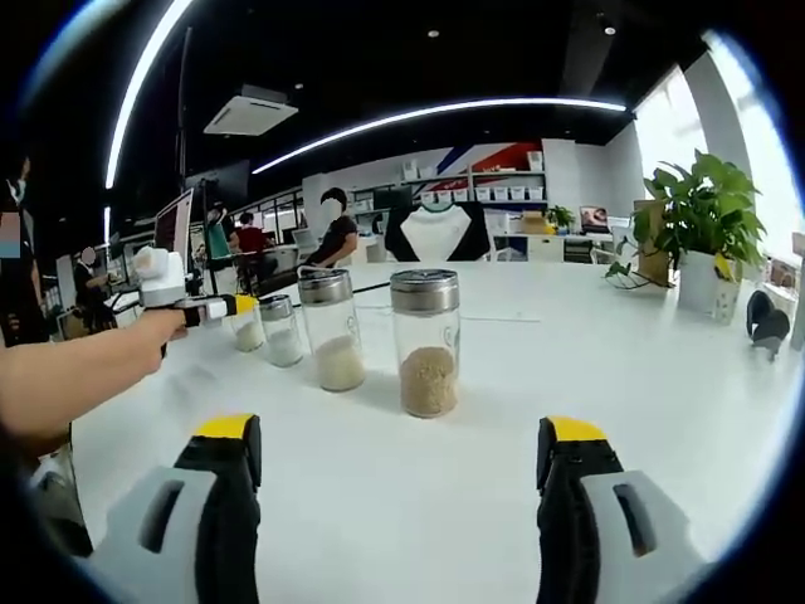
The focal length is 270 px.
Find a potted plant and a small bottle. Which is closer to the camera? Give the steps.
Potted plant: pixel (560, 217), depth ≈ 251.3 cm
Small bottle: pixel (423, 292), depth ≈ 19.1 cm
Comparison: 19.1 < 251.3
Closer to the camera: small bottle
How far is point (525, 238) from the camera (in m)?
2.712
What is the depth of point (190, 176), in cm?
143.7
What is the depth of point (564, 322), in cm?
37.5
